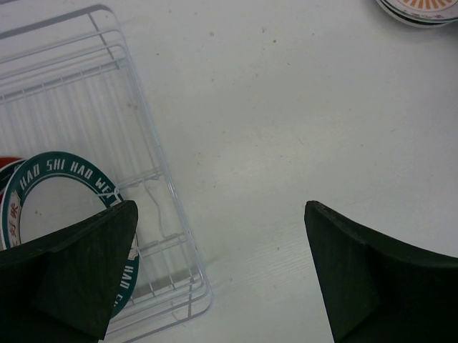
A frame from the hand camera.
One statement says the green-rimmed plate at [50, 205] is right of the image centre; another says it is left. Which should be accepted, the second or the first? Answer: the second
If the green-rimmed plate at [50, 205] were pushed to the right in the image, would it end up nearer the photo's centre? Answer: yes
